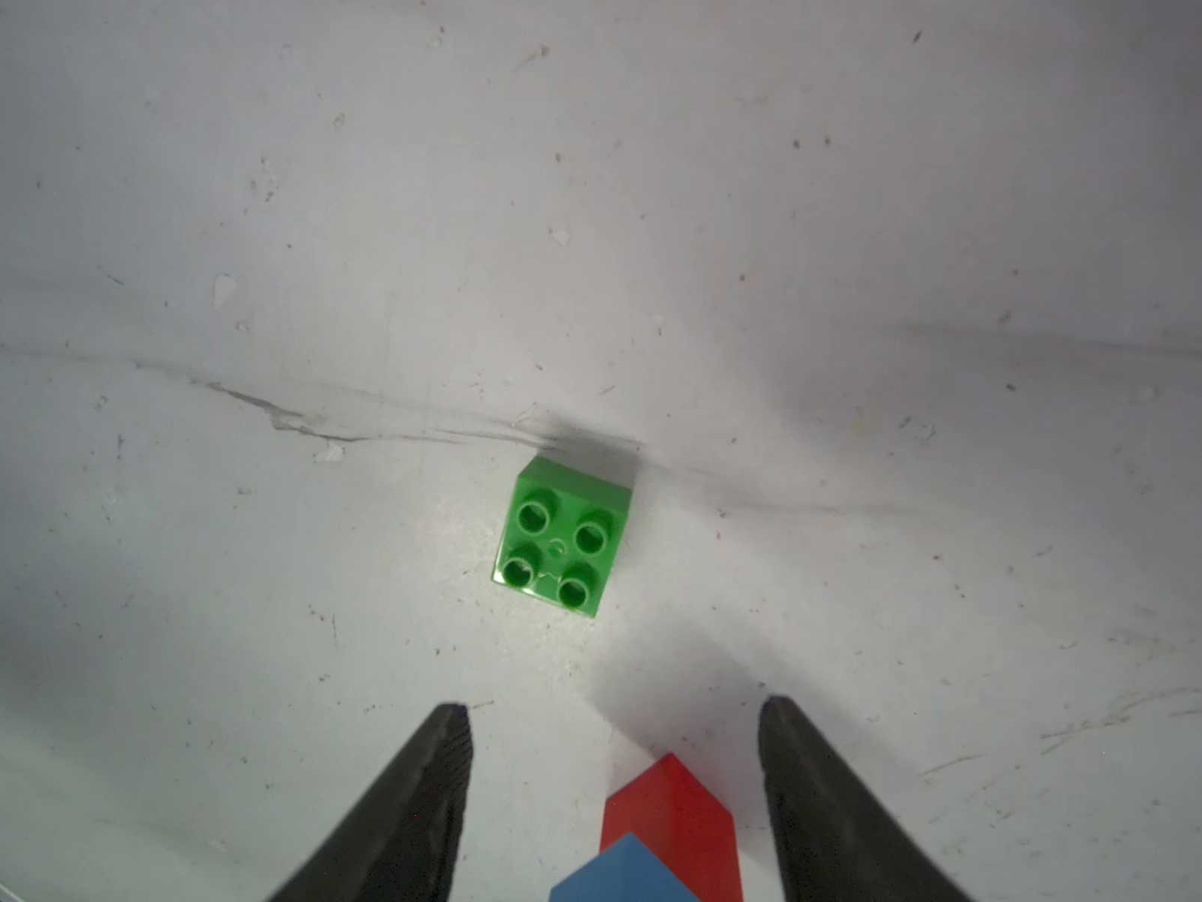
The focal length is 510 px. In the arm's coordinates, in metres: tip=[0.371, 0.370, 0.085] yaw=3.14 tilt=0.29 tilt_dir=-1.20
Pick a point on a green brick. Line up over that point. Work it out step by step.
Green brick: at (566, 521)
Spot straight below the gripper: (636, 572)
Error right in the picture ~ -0.018 m
Error up in the picture ~ 0.022 m
Picture right, in the arm's axes = (cos(yaw), sin(yaw)) = (cos(3.14), sin(3.14)) = (-1.000, 0.002)
Picture up, in the arm's axes = (-sin(yaw), cos(yaw)) = (-0.002, -1.000)
Move = error right * picture right + error up * picture up = -0.018 * (-1.000, 0.002) + 0.022 * (-0.002, -1.000) = (0.018, -0.022) m
New position = tip + move = (0.371, 0.370) + (0.018, -0.022) = (0.389, 0.348) m
Length of the move = sqrt(0.018**2 + (-0.022)**2) = 0.028 m
Lined up before the move (within 0.02 m)? 0.028 >= 0.02, so no
